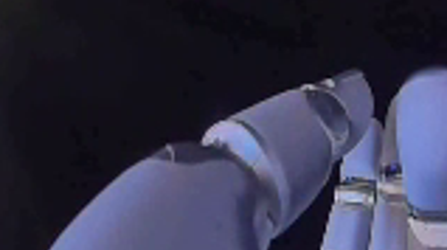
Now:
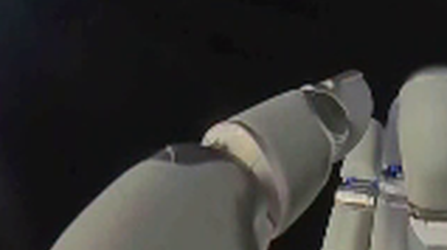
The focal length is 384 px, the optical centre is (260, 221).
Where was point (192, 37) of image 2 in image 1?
[200, 17]
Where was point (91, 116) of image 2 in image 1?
[100, 101]
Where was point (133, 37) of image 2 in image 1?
[140, 20]
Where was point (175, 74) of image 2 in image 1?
[184, 54]
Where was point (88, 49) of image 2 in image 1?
[95, 34]
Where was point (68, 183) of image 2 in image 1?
[80, 169]
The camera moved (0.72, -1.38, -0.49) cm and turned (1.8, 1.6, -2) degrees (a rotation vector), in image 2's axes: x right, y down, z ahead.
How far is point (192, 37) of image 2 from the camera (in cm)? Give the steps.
Same point in image 1: (200, 17)
Lens distortion: too large to triangulate
Estimated depth: about 78.2 cm
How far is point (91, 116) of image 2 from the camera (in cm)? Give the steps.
Same point in image 1: (100, 101)
Lens distortion: too large to triangulate
Estimated depth: about 76.9 cm
